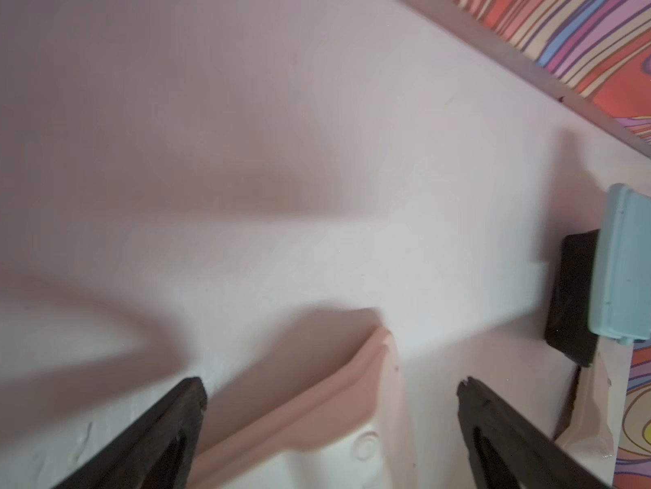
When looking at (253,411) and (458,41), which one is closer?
(253,411)

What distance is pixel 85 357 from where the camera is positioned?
3.47 inches

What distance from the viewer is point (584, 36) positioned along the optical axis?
0.222 meters

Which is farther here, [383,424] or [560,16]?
[560,16]

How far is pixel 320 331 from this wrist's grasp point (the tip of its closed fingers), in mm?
40

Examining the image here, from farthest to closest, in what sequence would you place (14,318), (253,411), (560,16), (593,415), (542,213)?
(593,415), (542,213), (560,16), (253,411), (14,318)

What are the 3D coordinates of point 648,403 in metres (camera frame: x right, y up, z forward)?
(0.691, -0.318, 0.578)

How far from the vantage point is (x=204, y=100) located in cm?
9.7

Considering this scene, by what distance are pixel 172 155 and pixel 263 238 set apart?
0.043 metres

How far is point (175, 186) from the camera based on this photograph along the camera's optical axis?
0.095 meters

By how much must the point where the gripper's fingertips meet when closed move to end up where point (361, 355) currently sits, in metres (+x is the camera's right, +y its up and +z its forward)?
(0.016, -0.002, 0.038)

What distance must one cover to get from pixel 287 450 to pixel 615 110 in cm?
54.0

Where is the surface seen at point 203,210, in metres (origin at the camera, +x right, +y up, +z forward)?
(-0.045, 0.012, 0.101)

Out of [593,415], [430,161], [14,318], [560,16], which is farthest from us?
[593,415]

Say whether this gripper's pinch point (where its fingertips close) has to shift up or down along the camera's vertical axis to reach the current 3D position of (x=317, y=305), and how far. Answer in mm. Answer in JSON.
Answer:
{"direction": "up", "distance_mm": 22}

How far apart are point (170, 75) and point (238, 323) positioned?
0.087m

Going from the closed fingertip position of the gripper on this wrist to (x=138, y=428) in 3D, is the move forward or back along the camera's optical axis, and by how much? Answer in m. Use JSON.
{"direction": "back", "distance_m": 0.022}

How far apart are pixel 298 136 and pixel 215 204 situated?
0.044m

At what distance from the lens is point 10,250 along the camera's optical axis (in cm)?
7.7

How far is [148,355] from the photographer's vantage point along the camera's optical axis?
9.7 centimetres

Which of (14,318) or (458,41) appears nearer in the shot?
(14,318)

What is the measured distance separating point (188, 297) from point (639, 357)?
35.68 inches

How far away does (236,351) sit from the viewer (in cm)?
11.4

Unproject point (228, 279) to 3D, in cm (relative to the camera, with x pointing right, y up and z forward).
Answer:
(-3.8, -1.3, 10.9)

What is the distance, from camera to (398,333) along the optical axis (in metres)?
0.165

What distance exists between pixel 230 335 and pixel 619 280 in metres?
0.295

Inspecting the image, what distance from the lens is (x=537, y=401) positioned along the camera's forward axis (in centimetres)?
29.9
